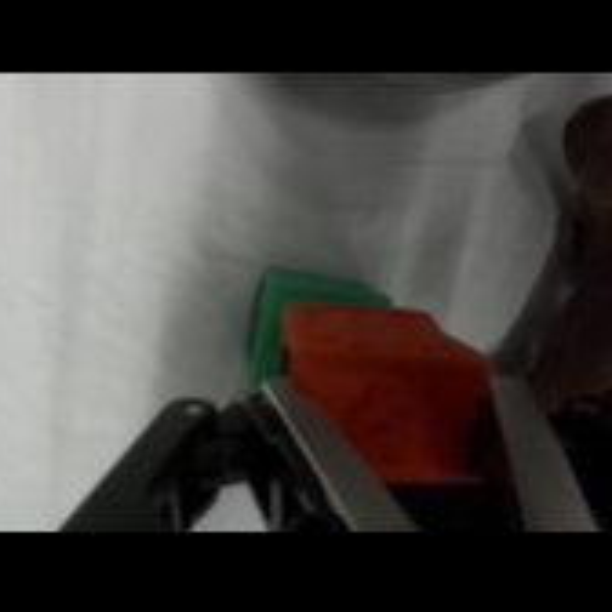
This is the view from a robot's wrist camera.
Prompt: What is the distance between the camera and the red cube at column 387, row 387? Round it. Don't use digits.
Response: Five inches

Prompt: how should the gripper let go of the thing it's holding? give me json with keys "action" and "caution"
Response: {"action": "lower it until it rests on a clear, flat spot, then open the jaws slowly", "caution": "don't knock the things nearby"}

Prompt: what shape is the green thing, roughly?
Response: it looks blocky, with fairly straight edges.

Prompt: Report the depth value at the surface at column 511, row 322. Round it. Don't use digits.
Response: Ten inches

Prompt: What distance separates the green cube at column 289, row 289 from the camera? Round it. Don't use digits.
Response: Eight inches

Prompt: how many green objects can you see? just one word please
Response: one

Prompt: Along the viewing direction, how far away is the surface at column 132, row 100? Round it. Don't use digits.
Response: Eight inches

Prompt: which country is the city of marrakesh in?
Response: marrakesh is in morocco.

